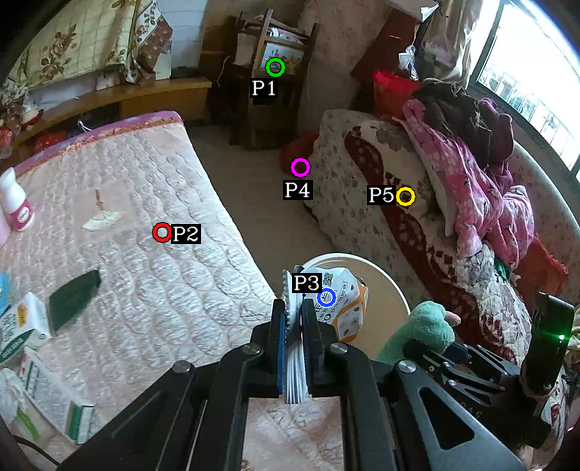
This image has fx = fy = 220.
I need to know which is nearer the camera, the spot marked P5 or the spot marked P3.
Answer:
The spot marked P3.
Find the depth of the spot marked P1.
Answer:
96.9 centimeters.
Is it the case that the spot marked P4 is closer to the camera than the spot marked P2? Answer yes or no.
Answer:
No.
